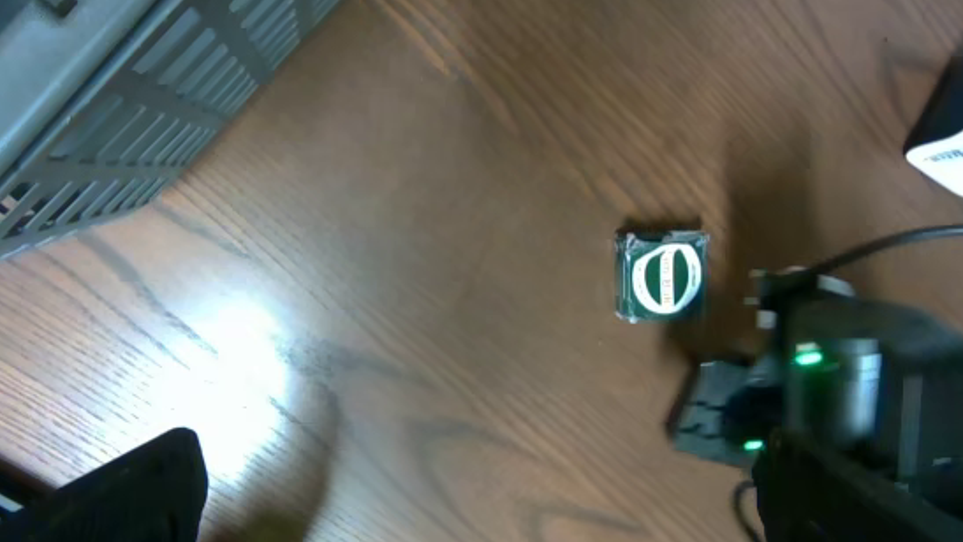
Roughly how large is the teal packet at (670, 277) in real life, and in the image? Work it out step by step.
Physical size ≈ 6.4 cm
Endpoints: (617, 277), (705, 277)
Apparent size = 705 - 617 = 88 px
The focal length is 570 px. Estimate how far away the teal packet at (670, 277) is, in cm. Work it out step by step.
Distance = focal length × physical size / apparent size = 570 × 6.4 / 88 = 41.5 cm
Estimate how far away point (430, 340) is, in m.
0.41
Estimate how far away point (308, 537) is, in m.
0.41
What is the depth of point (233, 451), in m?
0.40
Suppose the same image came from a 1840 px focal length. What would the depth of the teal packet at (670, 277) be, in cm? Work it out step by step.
Distance = focal length × physical size / apparent size = 1840 × 6.4 / 88 = 133.8 cm
